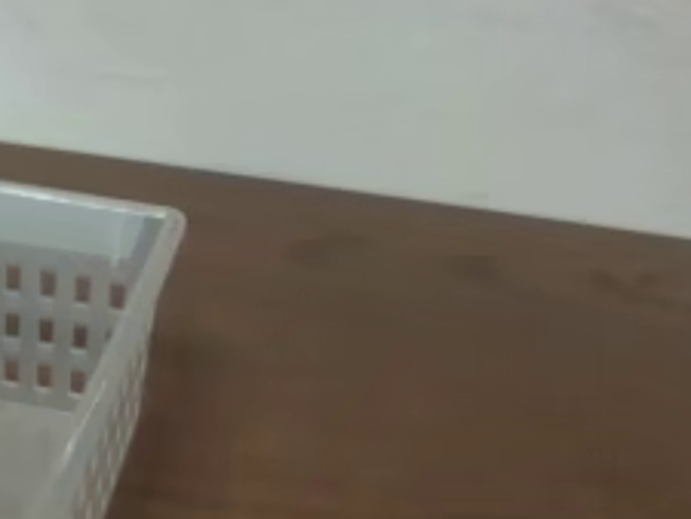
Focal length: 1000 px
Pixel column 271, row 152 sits 607 millimeters from the camera.
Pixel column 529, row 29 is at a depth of 574 millimeters.
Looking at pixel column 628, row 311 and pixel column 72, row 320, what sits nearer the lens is pixel column 72, row 320.
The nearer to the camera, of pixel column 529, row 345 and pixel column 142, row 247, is pixel column 142, row 247.
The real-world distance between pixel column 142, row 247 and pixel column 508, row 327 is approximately 230 millimeters.
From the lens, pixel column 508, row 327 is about 507 millimeters away.
